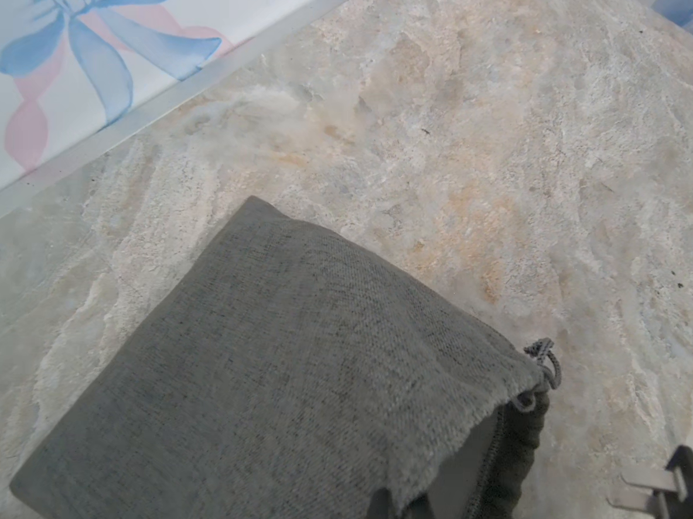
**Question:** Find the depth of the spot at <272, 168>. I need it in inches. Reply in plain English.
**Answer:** Roughly 13.0 in.

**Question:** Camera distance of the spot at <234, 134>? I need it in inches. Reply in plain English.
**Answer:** I'd estimate 13.6 in.

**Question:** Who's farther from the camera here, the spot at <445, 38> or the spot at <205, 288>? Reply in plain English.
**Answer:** The spot at <445, 38> is further away.

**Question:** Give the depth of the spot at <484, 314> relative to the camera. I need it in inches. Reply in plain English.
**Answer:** 10.7 in from the camera.

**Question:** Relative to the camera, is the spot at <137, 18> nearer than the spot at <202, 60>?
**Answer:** Yes.

